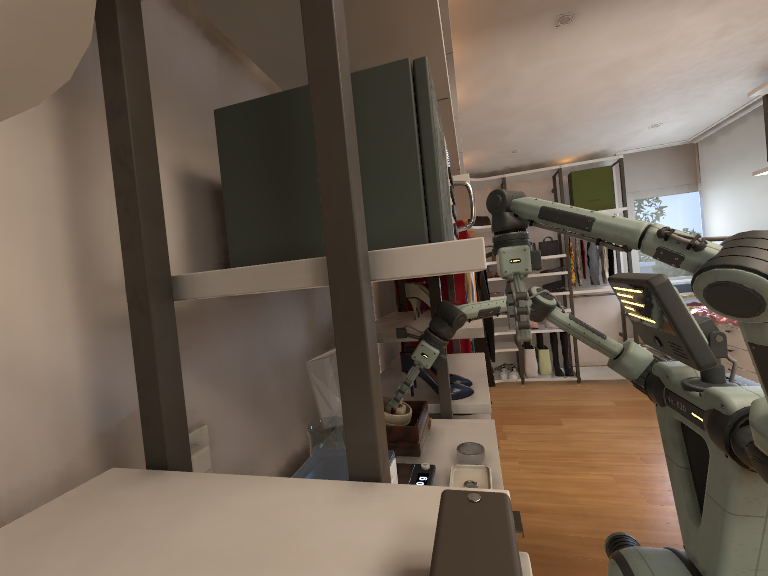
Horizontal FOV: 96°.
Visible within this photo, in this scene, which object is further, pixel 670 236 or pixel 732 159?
pixel 732 159

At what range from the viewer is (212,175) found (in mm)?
649

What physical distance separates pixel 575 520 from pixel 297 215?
214.9 centimetres

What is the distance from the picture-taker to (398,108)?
44.3cm

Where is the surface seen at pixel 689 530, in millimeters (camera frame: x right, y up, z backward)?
(664, -527, -748)

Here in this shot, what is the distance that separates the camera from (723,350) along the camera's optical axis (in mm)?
676

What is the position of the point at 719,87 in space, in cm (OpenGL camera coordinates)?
(241.7, 144.4, -247.7)

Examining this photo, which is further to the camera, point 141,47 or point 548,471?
point 548,471

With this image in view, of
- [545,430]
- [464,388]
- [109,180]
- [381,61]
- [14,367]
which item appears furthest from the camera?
[545,430]

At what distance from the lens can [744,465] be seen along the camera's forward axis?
0.58 meters

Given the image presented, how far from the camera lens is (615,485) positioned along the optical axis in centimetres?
202.3

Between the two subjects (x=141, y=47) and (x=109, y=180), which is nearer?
(x=141, y=47)

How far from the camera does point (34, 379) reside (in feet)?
1.20

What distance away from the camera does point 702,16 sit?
67.15 inches

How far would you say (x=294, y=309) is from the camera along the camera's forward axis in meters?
0.90

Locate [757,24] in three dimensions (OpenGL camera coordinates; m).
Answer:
(1.966, 1.387, -1.810)

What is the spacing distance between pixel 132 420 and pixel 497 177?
159.59 inches

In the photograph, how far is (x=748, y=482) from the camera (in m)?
0.59

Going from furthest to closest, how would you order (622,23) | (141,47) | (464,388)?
(622,23)
(464,388)
(141,47)

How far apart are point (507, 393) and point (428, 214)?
12.150 feet

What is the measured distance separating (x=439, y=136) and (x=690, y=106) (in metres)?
3.48

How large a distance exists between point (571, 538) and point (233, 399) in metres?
1.86

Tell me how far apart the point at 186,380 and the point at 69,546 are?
300mm
